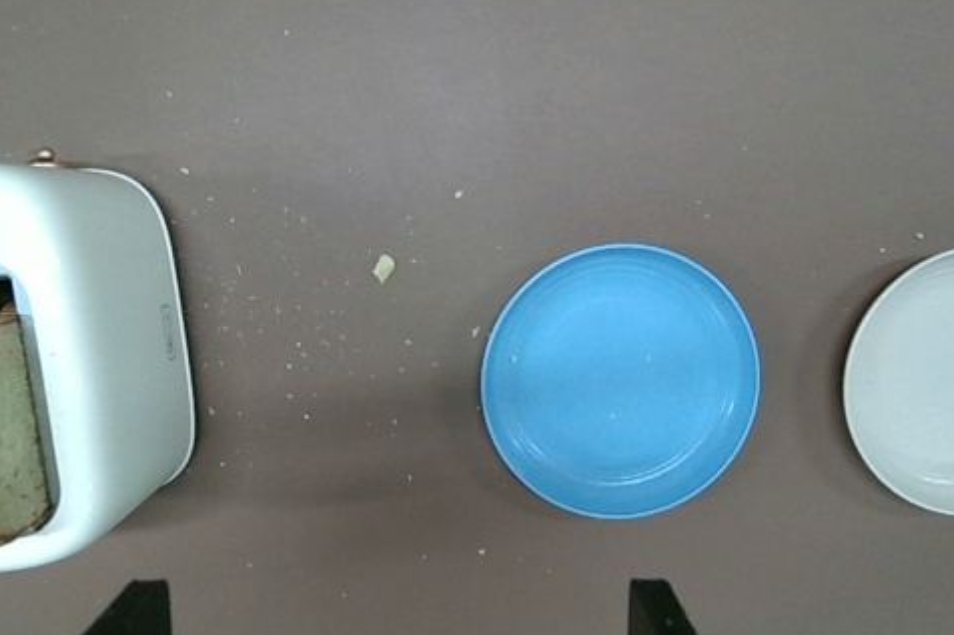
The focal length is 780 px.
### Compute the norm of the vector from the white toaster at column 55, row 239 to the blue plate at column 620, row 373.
My estimate is 376 mm.

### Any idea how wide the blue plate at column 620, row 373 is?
I'd say 198 mm.

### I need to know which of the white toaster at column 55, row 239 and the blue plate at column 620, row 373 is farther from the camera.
The blue plate is further.

